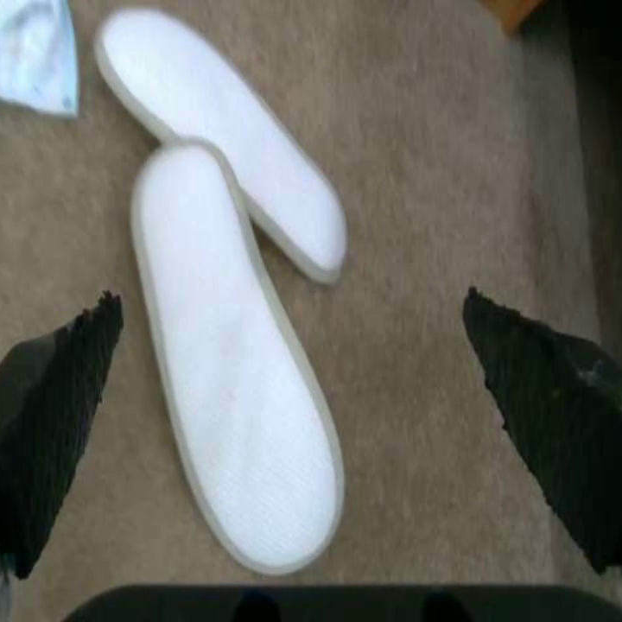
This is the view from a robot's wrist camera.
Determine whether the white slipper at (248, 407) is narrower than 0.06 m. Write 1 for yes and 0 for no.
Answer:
0
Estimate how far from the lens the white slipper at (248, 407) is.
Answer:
0.296 m
